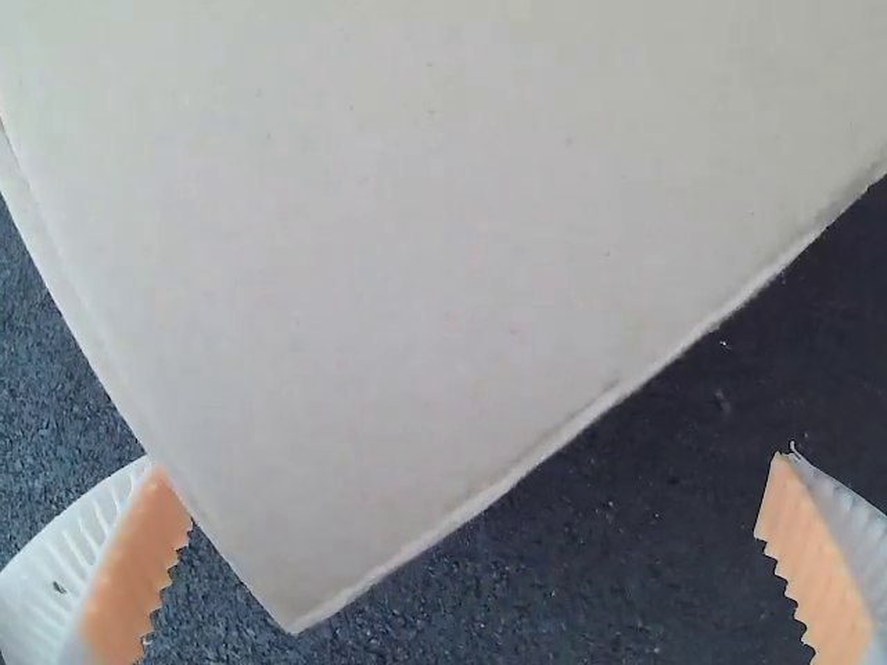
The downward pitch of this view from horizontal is 85 deg.
